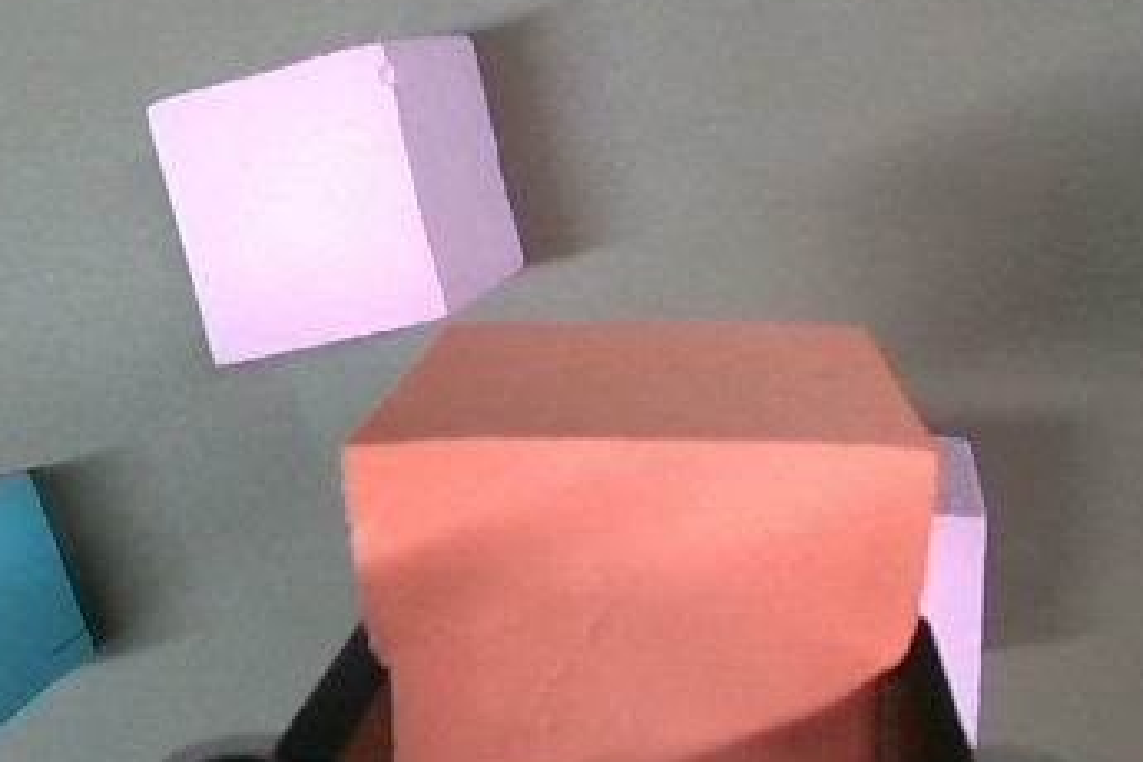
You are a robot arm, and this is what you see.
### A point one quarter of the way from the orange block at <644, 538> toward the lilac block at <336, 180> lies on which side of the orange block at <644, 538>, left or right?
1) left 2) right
1

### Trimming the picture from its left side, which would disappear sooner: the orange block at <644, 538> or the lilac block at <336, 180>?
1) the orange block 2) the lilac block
2

